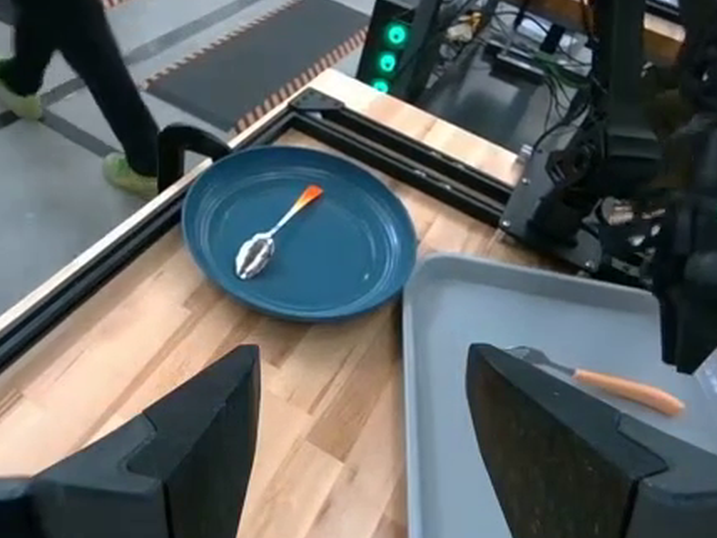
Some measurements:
less depth (the surface at (184, 218) vs the surface at (619, 527)):
the surface at (619, 527)
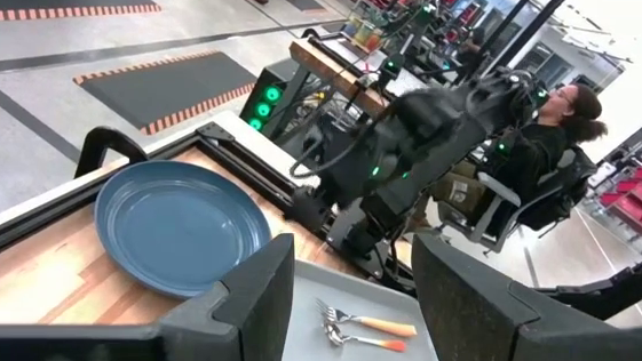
less depth (the surface at (432, 166) vs the surface at (288, 113)):
the surface at (432, 166)
